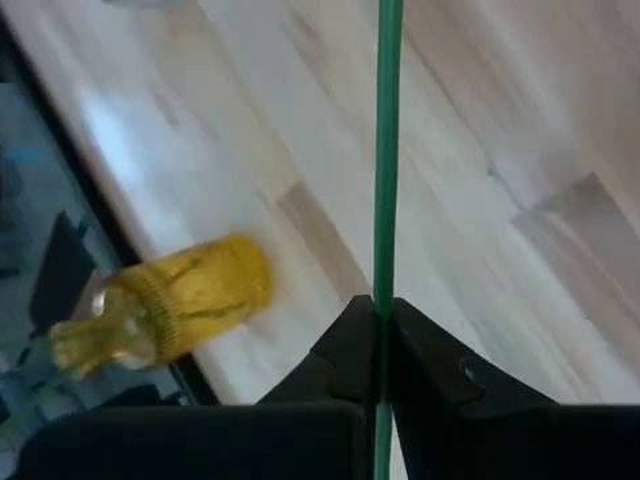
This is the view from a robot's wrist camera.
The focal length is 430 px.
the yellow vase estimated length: 13 cm.
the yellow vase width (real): 6 cm.
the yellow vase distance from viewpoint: 25 cm.
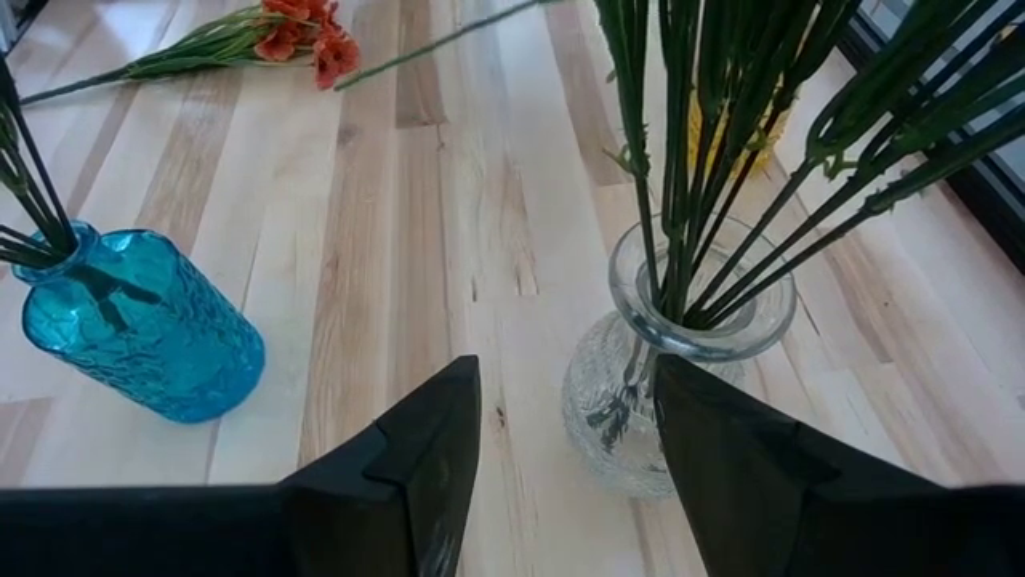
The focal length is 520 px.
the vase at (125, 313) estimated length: 11 cm.
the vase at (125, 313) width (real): 6 cm.
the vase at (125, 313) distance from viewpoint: 21 cm.
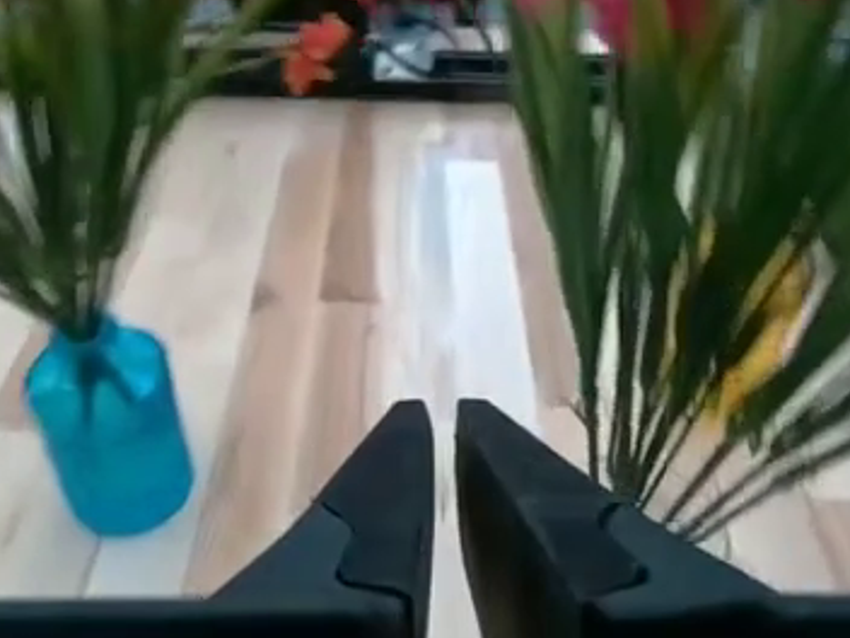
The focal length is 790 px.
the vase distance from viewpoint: 33 cm.
